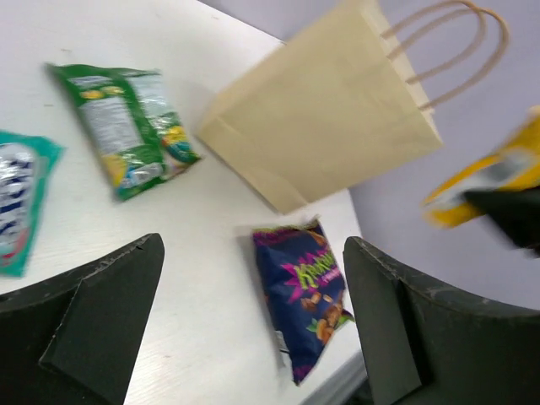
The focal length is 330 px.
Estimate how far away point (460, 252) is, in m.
0.720
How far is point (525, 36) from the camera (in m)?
0.617
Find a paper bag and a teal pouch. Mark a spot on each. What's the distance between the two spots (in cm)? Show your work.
Paper bag: at (331, 113), depth ~ 41.4 cm
Teal pouch: at (29, 158), depth ~ 30.9 cm
Offset in the image plane ~ 31.4 cm
Depth offset = 41.4 - 30.9 = 10.5 cm
Distance = sqrt(offset in the image plane**2 + depth offset**2) = sqrt(31.4**2 + 10.5**2) = 33.1 cm
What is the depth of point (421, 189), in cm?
75.6
